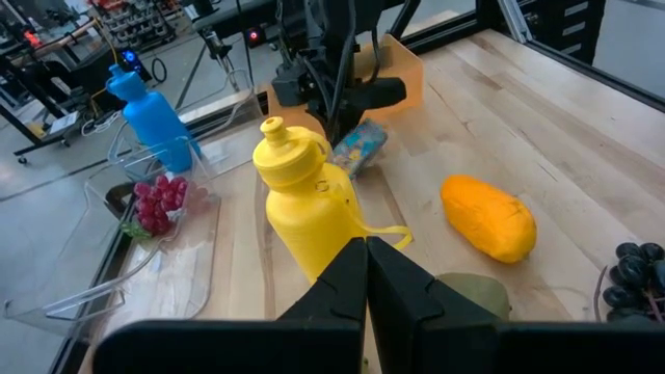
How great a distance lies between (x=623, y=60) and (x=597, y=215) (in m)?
2.210

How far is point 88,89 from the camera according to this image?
3.803 m

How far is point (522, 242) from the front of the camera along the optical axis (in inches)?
11.18

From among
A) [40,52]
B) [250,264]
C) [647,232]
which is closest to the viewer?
[647,232]

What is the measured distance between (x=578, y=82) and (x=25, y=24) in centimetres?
502.7

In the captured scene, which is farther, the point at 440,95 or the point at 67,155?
the point at 67,155

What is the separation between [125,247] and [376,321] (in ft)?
1.789

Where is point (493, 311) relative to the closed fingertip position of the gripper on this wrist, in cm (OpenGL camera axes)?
(10.7, -7.1, -13.8)

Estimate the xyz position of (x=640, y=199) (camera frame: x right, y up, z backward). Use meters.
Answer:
(0.288, -0.009, -0.314)

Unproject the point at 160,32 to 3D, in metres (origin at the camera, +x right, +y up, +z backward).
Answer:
(-2.680, 2.413, -5.108)

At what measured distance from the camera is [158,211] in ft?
1.640

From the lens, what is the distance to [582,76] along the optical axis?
0.475 metres

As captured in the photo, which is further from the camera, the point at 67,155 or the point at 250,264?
the point at 67,155

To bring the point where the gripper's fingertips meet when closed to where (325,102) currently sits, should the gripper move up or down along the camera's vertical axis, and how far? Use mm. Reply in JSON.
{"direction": "up", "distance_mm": 126}

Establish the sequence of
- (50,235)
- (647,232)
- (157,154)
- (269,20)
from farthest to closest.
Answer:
(50,235), (269,20), (157,154), (647,232)

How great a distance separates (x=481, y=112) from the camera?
48.7cm

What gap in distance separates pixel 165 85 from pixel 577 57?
14.261 ft

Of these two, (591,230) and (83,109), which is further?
(83,109)

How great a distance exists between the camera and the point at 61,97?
12.558 ft

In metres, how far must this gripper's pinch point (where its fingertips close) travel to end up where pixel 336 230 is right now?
0.145

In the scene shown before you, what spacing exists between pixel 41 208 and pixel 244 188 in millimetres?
3315

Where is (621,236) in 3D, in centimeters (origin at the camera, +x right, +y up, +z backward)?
(25.5, -4.1, -29.6)

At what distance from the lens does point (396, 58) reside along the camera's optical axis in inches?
23.25

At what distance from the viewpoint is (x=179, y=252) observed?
47.1cm

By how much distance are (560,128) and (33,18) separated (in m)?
5.235

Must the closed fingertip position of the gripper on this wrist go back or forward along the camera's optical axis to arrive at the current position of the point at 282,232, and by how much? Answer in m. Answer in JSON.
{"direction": "forward", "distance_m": 0.153}

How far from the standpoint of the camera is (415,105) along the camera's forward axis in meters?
0.554
